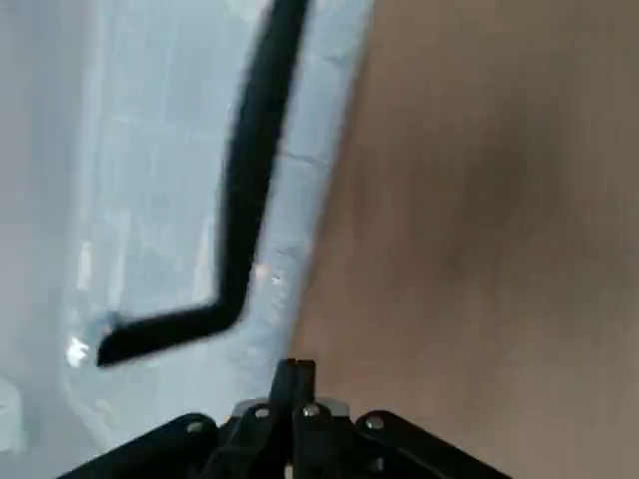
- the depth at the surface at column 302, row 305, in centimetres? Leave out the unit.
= 23.0
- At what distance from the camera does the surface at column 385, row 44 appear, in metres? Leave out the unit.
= 0.186
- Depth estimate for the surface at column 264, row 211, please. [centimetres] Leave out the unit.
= 20.4
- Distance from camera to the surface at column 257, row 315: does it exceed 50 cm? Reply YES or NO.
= NO
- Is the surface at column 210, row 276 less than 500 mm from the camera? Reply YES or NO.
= YES
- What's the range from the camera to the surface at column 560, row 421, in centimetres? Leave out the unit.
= 16.3
